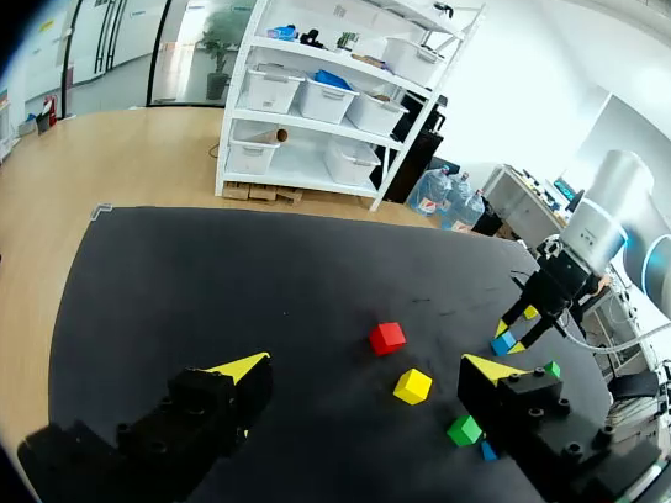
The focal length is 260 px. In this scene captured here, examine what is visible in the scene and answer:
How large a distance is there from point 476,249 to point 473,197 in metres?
1.518

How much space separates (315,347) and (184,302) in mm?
162

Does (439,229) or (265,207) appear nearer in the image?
(439,229)

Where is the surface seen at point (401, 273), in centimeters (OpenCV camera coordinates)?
(11.0, 3.6, 42.4)

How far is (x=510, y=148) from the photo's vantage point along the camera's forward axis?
6.868 feet

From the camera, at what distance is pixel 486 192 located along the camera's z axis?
8.032ft

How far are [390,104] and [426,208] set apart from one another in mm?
971

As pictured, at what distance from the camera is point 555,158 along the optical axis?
213.6 cm

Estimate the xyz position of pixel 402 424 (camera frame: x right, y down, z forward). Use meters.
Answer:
(0.072, 0.198, 0.242)

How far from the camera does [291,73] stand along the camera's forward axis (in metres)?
1.133

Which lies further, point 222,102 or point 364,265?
point 222,102

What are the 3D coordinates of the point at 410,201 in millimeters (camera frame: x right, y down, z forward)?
(612, -420, 2068)

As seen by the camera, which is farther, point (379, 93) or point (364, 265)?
point (379, 93)

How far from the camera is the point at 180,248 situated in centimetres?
30.5

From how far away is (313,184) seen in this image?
1.538 metres

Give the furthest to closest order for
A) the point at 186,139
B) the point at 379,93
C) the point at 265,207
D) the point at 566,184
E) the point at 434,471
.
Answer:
the point at 566,184
the point at 186,139
the point at 379,93
the point at 265,207
the point at 434,471

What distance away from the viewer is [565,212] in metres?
1.699

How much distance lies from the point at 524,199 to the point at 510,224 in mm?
361

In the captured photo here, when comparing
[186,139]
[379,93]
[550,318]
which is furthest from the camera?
[186,139]

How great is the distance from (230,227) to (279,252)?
86 mm

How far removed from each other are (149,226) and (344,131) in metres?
1.239

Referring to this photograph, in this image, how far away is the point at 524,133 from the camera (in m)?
1.958

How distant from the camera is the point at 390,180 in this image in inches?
67.25
